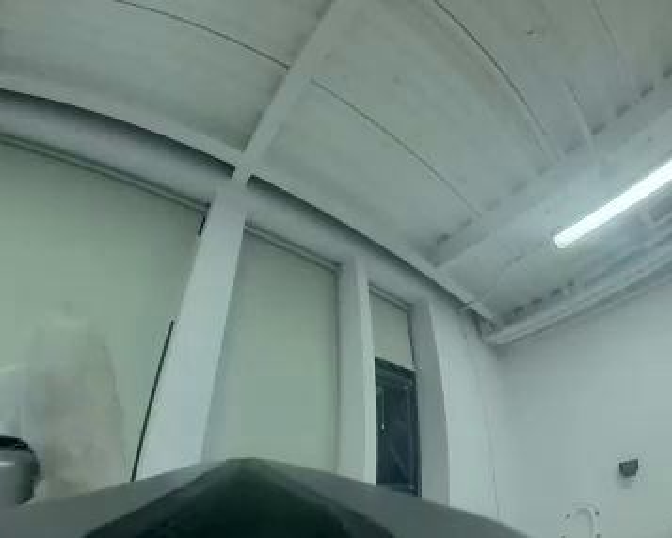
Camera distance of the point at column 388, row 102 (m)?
1.576 m
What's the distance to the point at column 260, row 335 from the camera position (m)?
1.420 m
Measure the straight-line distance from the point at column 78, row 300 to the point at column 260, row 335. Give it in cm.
91.3 cm
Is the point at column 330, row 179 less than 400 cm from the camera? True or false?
True
